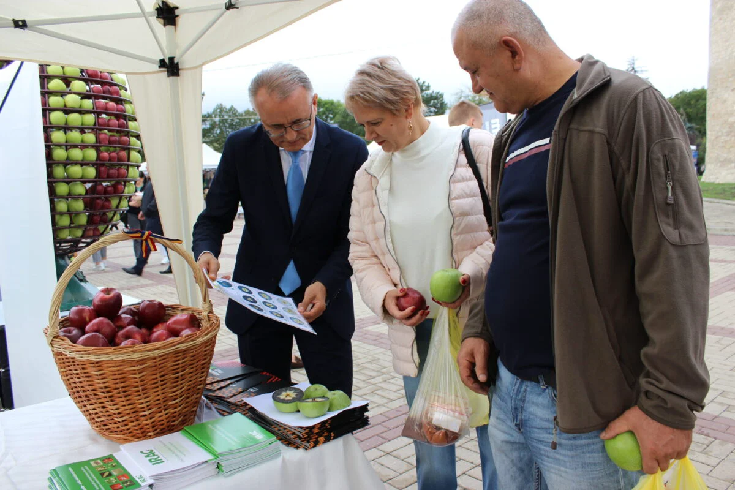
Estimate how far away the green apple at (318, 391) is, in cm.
160.0
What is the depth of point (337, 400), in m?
1.578
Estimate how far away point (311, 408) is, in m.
1.529
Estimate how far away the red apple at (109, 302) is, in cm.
161.6
